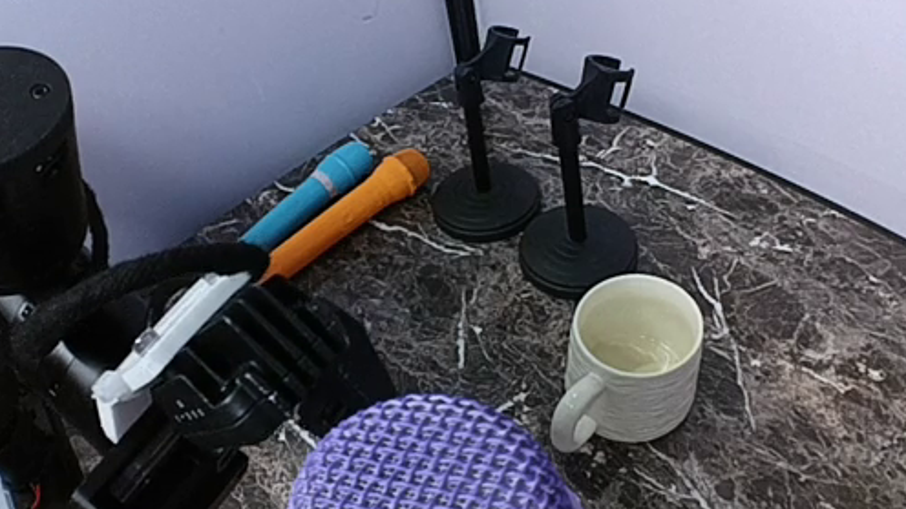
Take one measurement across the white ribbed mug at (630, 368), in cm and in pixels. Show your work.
True size ≈ 12.2 cm
Edges: (616, 440), (650, 275)
Size in pixels = sqrt((650 - 616)^2 + (440 - 275)^2) = 168 px
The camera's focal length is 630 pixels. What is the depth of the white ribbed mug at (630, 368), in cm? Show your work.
Depth = focal length * true size / size in pixels = 630 * 12.2 / 168 = 45.8 cm
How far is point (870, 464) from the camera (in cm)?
37.5
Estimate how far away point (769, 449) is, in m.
0.405
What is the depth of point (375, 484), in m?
0.078
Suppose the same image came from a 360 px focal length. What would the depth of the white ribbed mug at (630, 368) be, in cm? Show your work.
Depth = focal length * true size / size in pixels = 360 * 12.2 / 168 = 26.1 cm
